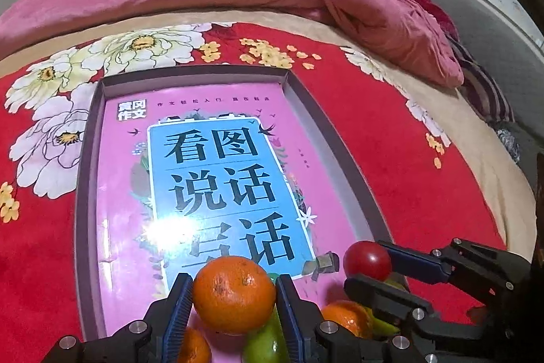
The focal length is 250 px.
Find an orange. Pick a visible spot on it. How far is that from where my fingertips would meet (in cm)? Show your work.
Where the fingertips would meet: pixel (236, 281), depth ≈ 13.1 cm
Orange: pixel (233, 292), depth ≈ 10.8 cm
Forward = object depth - fingertip depth = 10.8 - 13.1 = -2.3 cm
Right of the fingertips ≈ -0.1 cm
Down from the fingertips ≈ -0.1 cm
Distance = √(forward² + right² + down²) = √((-2.3)² + (-0.1)² + (-0.1)²) = 2.3 cm
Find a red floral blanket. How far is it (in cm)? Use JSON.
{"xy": [28, 197], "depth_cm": 16.2}
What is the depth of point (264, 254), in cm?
18.1
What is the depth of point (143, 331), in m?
0.08
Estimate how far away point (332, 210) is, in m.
0.21
